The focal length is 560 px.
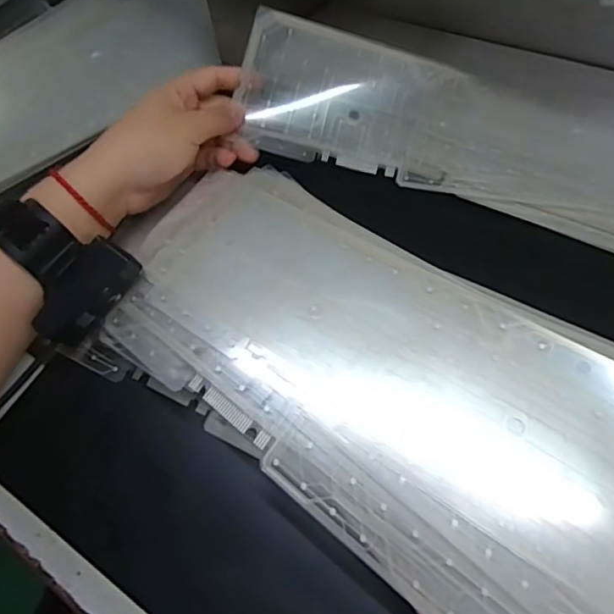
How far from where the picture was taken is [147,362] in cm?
35.2

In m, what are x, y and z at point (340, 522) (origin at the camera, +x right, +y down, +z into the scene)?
(0.016, 0.106, 0.306)

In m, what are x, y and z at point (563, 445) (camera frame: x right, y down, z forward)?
(0.131, 0.068, 0.306)

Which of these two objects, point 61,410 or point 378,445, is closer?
point 378,445

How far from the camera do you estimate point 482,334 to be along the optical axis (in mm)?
331

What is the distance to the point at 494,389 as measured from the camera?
0.318 meters

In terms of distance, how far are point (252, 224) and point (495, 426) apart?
192 mm

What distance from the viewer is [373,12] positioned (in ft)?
1.676

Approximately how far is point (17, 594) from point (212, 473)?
1.262 feet

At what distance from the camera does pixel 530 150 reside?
0.419 metres

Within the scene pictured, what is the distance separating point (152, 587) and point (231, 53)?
1.235 feet

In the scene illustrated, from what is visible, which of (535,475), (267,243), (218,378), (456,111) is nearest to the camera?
(535,475)

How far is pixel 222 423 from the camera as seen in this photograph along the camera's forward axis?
36.4 centimetres

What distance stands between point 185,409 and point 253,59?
10.14 inches

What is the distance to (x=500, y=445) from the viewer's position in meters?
0.308

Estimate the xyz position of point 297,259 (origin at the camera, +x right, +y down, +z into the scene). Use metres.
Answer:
(-0.006, -0.033, 0.364)

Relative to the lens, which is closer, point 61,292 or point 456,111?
point 61,292

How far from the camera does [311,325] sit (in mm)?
345

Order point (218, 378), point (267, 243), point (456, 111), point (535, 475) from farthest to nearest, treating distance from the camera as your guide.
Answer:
point (456, 111) > point (267, 243) > point (218, 378) > point (535, 475)

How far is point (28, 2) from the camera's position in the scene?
521 millimetres

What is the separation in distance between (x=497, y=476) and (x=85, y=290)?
0.853 feet

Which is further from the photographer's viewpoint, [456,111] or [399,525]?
[456,111]

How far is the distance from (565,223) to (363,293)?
0.166 meters
